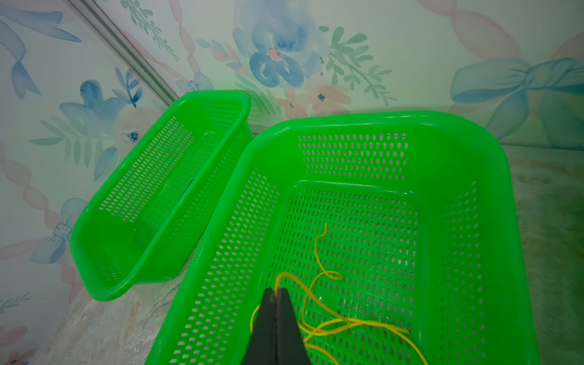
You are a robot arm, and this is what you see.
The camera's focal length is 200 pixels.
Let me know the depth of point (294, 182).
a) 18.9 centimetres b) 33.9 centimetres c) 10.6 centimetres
b

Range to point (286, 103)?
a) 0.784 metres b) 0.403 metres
b

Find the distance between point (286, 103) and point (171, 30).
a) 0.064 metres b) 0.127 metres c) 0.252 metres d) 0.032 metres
c

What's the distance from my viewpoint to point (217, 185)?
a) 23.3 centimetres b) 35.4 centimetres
b

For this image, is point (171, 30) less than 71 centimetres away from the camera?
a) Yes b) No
a

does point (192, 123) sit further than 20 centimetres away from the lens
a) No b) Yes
b

